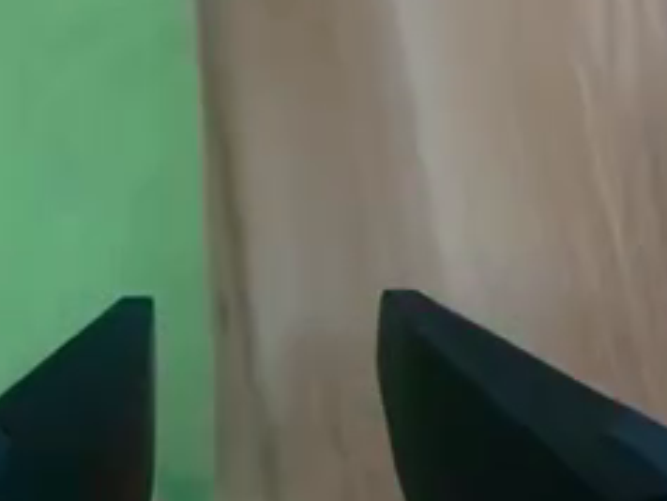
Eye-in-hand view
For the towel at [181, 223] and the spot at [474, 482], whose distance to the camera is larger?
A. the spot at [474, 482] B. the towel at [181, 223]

B

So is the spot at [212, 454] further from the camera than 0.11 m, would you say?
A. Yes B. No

A

